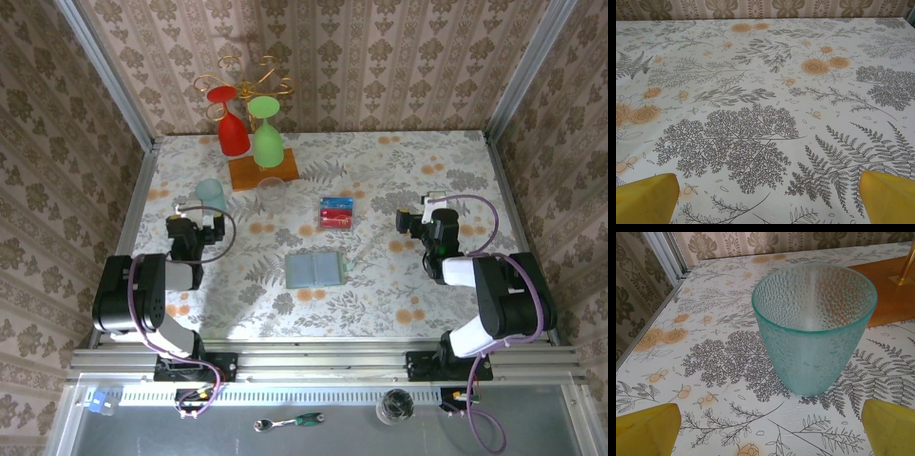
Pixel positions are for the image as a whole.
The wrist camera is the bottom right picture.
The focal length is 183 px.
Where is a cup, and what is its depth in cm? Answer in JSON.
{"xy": [815, 325], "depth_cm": 17.4}
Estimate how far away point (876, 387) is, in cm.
16.9
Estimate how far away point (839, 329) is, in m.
0.091
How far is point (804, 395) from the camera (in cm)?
16.8
